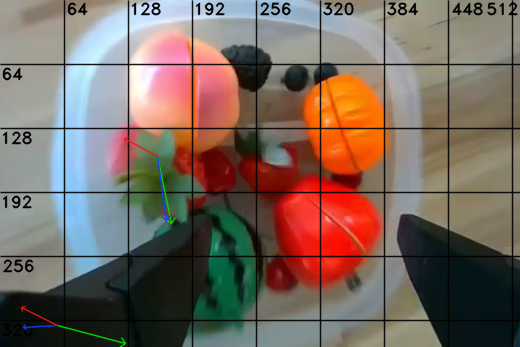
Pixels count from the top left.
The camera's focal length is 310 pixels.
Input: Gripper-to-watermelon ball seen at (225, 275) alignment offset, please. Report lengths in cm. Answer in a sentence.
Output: The sideways and vertical offset from the gripper's axis to the watermelon ball seen at (225, 275) is 3.4 cm to the left and 2.8 cm down.
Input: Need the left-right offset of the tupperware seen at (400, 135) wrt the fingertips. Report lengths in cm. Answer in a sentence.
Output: Centering the tool tip on the tupperware seen at (400, 135) calls for a sideways translation of 6.8 cm to the right.
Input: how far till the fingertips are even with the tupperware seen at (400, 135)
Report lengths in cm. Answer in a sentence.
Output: Ignoring sideways offset, the tupperware seen at (400, 135) is ahead of the fingertips along the gripper's pointing direction by 11.2 cm.
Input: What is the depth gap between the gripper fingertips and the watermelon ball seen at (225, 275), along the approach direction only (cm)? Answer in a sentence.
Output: The approach-axis offset between the TCP and the watermelon ball seen at (225, 275) is 1.2 cm.
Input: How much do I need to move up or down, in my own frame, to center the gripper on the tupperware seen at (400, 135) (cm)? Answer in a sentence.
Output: The up/down offset of the tupperware seen at (400, 135) from the tool axis, in the tool frame, is 0.9 cm up.
